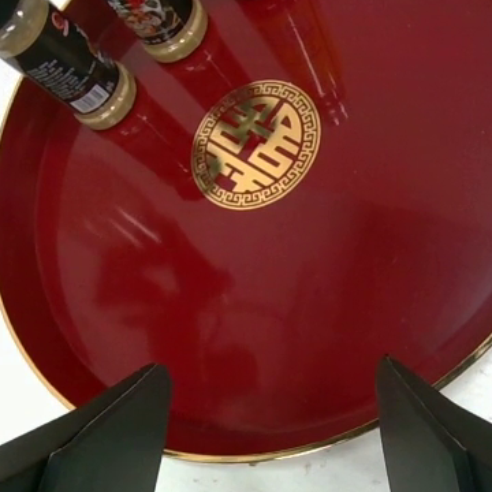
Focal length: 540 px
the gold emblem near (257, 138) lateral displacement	left 10 mm
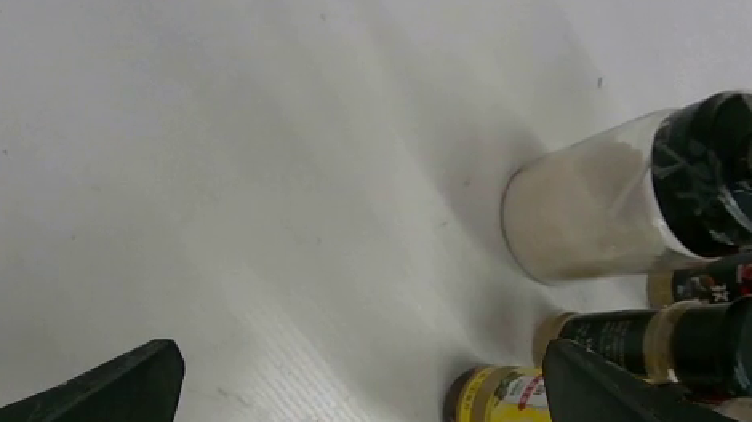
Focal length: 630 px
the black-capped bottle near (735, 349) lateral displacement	right 127 mm
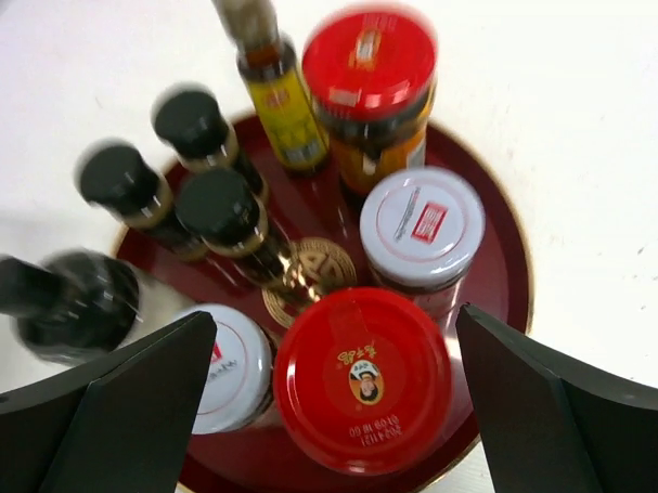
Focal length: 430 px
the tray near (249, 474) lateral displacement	left 59 mm
